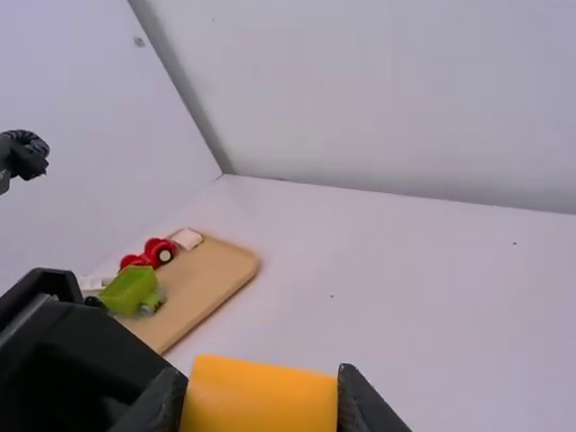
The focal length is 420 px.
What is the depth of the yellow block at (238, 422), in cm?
8.4
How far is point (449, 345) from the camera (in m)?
0.320
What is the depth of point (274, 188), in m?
0.727
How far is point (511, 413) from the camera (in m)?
0.260
